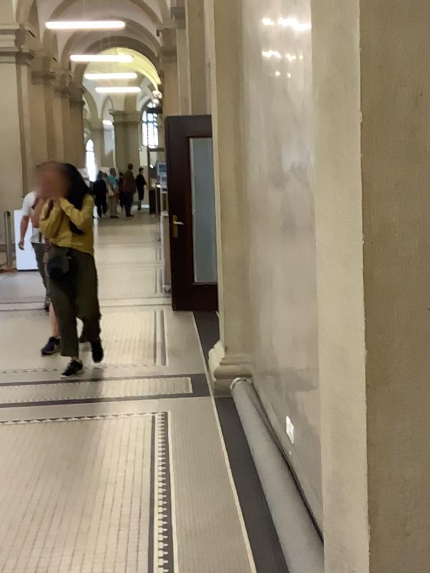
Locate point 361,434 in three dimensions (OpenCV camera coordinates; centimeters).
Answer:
(32, 32, 193)

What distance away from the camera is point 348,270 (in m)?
2.00

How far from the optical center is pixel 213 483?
4.40 meters

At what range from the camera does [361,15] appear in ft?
5.87

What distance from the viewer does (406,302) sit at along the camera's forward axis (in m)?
1.85

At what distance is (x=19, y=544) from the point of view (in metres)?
3.75

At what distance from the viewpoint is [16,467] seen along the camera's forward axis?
15.4 feet

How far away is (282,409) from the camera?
14.3 feet

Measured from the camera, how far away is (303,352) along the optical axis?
3.64m

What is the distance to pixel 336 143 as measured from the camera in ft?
6.72

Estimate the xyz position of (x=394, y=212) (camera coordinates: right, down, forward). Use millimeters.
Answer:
(375, -155, 1817)
